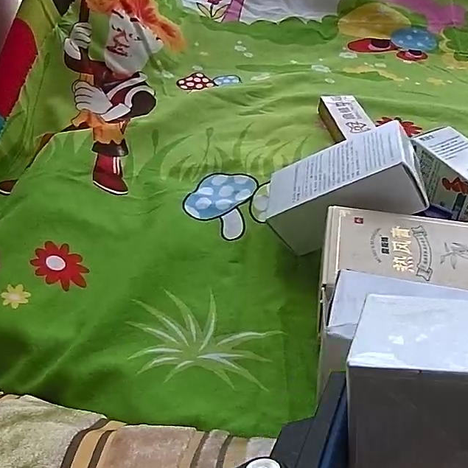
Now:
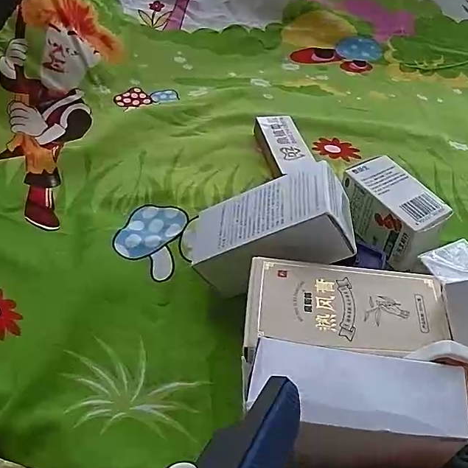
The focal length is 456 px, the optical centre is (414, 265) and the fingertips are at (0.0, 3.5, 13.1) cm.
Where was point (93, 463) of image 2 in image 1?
[157, 408]
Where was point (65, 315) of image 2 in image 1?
[133, 269]
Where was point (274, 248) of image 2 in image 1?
[350, 198]
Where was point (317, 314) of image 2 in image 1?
[394, 256]
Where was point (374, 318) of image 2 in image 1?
[449, 262]
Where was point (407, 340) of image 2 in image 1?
out of view
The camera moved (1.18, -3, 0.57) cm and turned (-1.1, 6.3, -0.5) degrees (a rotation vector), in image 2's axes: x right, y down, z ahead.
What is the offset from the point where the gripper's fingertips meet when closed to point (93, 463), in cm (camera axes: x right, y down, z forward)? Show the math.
Same point in image 1: (157, 408)
Lens distortion: too large to triangulate
Depth ≈ 15.3 cm
Right of the camera ≈ -14.5 cm
Down from the camera ≈ 8.9 cm
From the fingertips = (right, down, depth) - fingertips = (-14.5, 8.9, 15.3) - (0.0, 3.5, 13.1) = (-14.5, 5.4, 2.2) cm
If I closed now, would that point be between the fingertips? no
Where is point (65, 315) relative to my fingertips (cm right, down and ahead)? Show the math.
Same point in image 1: (133, 269)
Lens distortion: too large to triangulate
Depth ≈ 18.9 cm
Right of the camera ≈ -18.6 cm
Down from the camera ≈ 2.7 cm
From the fingertips = (right, down, depth) - fingertips = (-18.6, 2.7, 18.9) - (0.0, 3.5, 13.1) = (-18.6, -0.8, 5.8) cm
If I closed now, would that point be between the fingertips? no
